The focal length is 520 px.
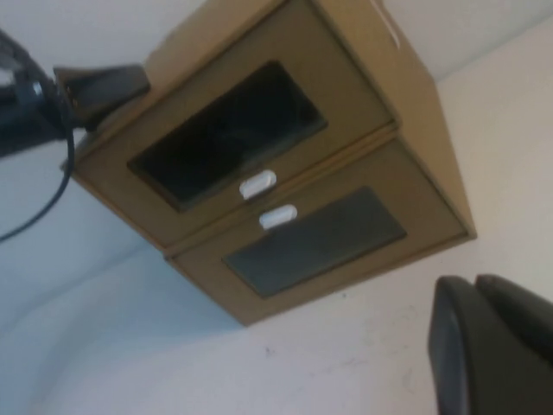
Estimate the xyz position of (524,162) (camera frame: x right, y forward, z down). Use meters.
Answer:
(0.241, 0.498, -0.049)

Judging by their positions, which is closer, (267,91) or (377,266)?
(267,91)

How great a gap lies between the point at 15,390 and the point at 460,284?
1071mm

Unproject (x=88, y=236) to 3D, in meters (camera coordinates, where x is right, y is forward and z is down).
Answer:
(-0.327, 0.949, 0.042)

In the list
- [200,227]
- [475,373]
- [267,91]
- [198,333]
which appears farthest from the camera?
[198,333]

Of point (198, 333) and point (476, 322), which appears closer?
point (476, 322)

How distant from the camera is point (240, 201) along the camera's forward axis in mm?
494

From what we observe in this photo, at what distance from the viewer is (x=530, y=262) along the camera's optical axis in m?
0.418

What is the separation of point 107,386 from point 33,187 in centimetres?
35.0

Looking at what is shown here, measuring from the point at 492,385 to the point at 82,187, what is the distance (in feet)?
1.567

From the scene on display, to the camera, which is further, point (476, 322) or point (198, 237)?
point (198, 237)

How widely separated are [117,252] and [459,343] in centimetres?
95.2

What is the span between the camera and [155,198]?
1.650 ft

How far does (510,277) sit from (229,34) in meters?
0.288

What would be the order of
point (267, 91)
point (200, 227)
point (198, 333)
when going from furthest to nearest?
1. point (198, 333)
2. point (200, 227)
3. point (267, 91)

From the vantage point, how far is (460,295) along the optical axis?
0.100m

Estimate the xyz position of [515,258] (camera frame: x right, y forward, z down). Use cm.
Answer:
(20.1, 43.0, 3.7)

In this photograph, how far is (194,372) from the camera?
0.634 m

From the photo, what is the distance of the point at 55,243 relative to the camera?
0.972m

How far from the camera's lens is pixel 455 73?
0.699 m

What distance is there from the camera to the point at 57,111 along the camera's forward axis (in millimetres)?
419

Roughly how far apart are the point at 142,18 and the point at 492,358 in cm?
68.6

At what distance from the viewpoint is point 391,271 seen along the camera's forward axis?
0.521 meters
